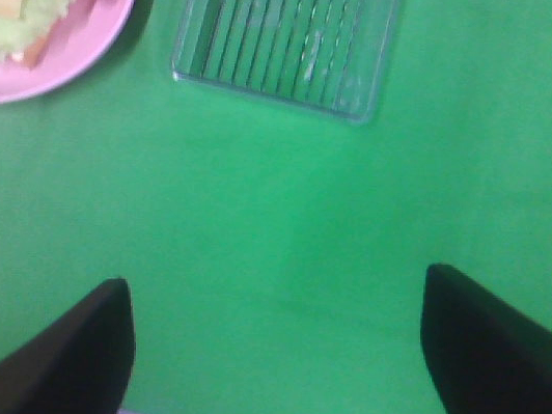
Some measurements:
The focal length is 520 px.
Question: What's the 3D distance the surface at column 518, row 341 to the surface at column 24, row 207? Report lengths in cm. Answer in a sentence.
Answer: The surface at column 518, row 341 and the surface at column 24, row 207 are 34.0 cm apart.

Question: Depth to the surface at column 83, row 340, please. Report lengths in cm. Answer in a sentence.
Answer: From the lens, the surface at column 83, row 340 is about 9.3 cm away.

Question: The surface at column 167, row 158 closer than the surface at column 518, row 341?
Answer: No

Question: From the camera, how far is the surface at column 147, row 131? Report lengths in cm. Answer in a sentence.
Answer: From the lens, the surface at column 147, row 131 is about 36.1 cm away.

Question: Is the gap between the camera and the surface at column 337, row 46 smaller than 30 cm?
Answer: No

Question: From where this photo was taken, how far away is the surface at column 227, row 350? Report lengths in cm. Answer in a sentence.
Answer: The distance between the camera and the surface at column 227, row 350 comes out to 36.6 cm.

Question: Please compute the straight-line distance between the surface at column 147, row 131 and the surface at column 83, row 340. Report lengths in cm. Answer in a sentence.
Answer: The 3D distance between the surface at column 147, row 131 and the surface at column 83, row 340 comes to 28.5 cm.

Question: So how far away from us is the surface at column 24, row 207 in this picture? Report lengths in cm. Answer in a sentence.
Answer: As far as I can tell, the surface at column 24, row 207 is 35.4 cm from the camera.

